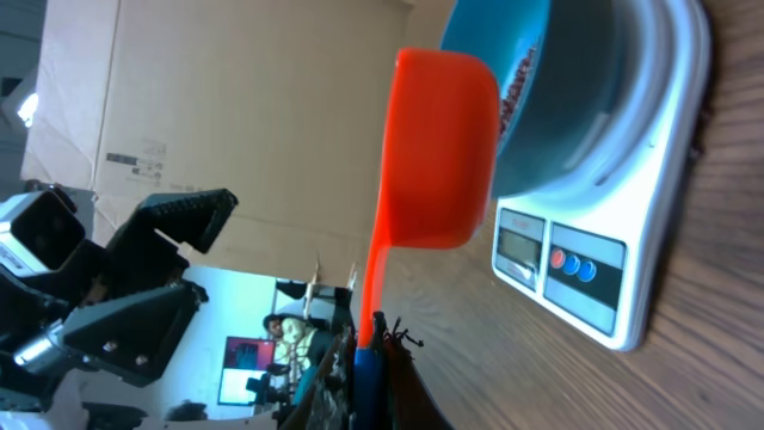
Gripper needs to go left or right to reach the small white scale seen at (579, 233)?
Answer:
right
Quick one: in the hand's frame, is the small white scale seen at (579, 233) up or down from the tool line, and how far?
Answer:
down by 1.7 inches
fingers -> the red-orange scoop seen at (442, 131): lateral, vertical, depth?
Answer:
right by 0.6 inches, then up by 1.9 inches, then forward by 1.0 inches
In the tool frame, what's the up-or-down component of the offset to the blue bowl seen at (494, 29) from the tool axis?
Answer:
up by 3.0 inches
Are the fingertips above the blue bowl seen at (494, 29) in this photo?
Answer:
nope
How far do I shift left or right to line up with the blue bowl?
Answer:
right by 3.5 inches
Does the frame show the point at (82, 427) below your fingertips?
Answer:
yep
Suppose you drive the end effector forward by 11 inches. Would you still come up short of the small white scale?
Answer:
nope
